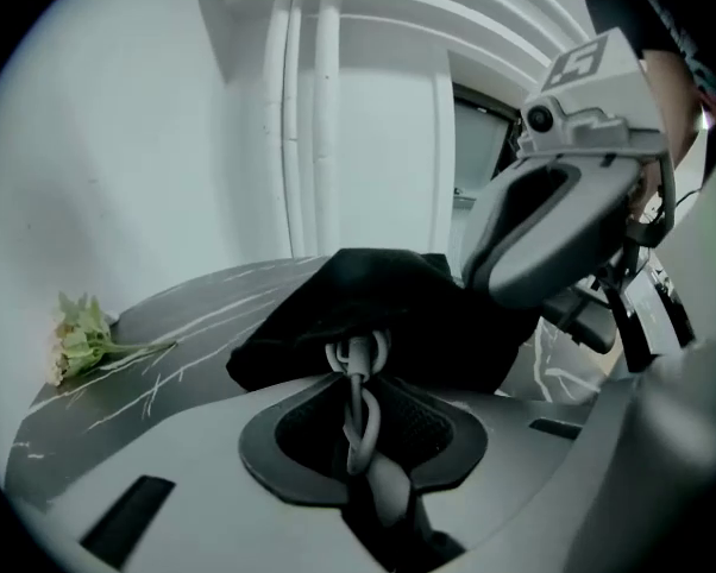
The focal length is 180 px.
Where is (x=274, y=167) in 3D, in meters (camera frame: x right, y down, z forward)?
(-0.279, -0.402, 0.504)

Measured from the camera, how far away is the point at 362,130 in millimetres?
625

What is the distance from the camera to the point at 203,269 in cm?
52.7

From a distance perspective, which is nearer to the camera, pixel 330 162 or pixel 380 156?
pixel 330 162

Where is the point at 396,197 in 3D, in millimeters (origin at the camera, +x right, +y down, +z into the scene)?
(182, -415, 784)

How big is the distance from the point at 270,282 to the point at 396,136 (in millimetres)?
825

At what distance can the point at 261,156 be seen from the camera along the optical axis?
1.663 ft

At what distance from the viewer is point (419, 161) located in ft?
2.408

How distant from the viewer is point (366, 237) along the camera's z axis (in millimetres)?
814

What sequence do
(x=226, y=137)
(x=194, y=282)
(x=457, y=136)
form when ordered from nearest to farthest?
(x=194, y=282), (x=226, y=137), (x=457, y=136)

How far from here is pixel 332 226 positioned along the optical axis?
2.069ft

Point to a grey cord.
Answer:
(363, 411)

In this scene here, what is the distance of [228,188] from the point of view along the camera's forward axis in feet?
2.084

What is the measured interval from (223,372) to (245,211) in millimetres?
802

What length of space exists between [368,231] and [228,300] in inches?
26.10

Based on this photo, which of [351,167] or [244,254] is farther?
[244,254]

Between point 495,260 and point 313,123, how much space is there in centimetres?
70.8

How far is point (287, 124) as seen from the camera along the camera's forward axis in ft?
1.492
